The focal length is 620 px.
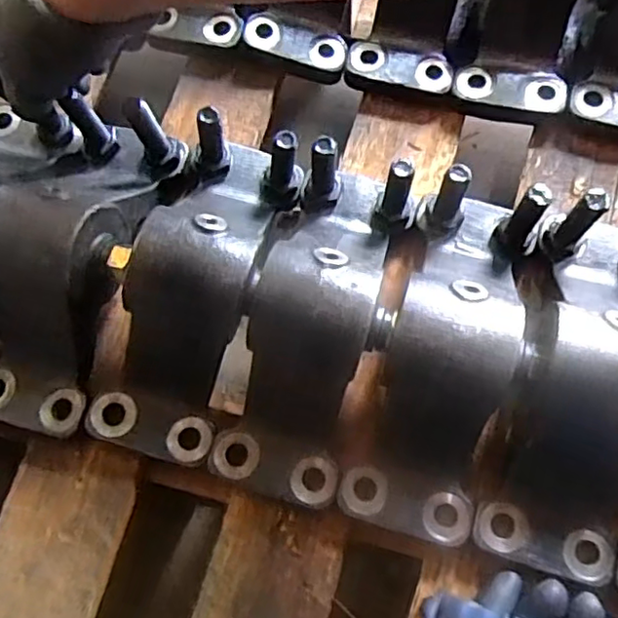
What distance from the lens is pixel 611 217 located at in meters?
0.444

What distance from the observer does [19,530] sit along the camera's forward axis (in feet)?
1.301

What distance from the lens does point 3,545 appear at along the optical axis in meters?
0.394

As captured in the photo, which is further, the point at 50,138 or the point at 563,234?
the point at 50,138

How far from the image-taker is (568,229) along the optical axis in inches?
16.20

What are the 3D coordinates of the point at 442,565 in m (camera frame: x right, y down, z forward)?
(0.083, 0.160, 0.385)

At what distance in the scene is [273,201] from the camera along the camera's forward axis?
0.445m

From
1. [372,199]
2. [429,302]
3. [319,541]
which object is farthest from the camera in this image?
[372,199]

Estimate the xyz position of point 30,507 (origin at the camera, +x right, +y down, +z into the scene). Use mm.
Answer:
(-181, 129, 402)

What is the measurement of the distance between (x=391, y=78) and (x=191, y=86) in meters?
0.158

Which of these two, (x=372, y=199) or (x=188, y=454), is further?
(x=372, y=199)

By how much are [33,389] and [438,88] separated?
1.176ft

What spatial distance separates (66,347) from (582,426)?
0.312 m

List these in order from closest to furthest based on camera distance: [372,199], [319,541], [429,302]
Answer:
[429,302] → [319,541] → [372,199]

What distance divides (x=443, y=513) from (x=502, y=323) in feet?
0.400

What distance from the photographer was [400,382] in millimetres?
348

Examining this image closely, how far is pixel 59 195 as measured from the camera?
15.00 inches

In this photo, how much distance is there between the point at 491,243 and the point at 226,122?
221 mm

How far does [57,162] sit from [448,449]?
1.118 feet

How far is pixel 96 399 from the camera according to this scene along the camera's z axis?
400mm

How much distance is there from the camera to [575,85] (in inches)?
17.78

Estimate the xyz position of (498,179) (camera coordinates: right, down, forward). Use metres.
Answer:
(0.184, -0.125, 0.599)

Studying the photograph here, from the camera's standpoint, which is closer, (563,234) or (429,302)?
(429,302)
